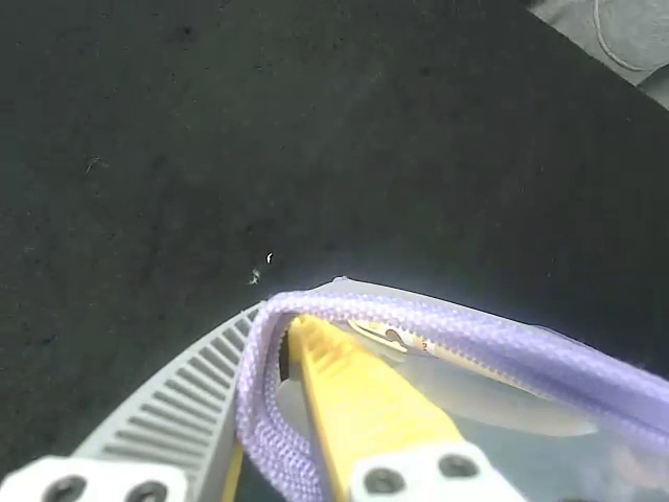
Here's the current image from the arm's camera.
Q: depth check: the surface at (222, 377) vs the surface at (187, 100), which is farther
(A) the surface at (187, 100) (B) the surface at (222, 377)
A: A
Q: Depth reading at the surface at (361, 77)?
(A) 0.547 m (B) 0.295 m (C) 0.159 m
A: B
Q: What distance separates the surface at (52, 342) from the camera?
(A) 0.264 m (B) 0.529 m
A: A
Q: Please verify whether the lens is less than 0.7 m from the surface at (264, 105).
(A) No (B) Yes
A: B
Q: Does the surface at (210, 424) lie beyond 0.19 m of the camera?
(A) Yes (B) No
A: B
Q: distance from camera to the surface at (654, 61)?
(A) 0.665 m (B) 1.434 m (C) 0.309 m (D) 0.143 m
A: C
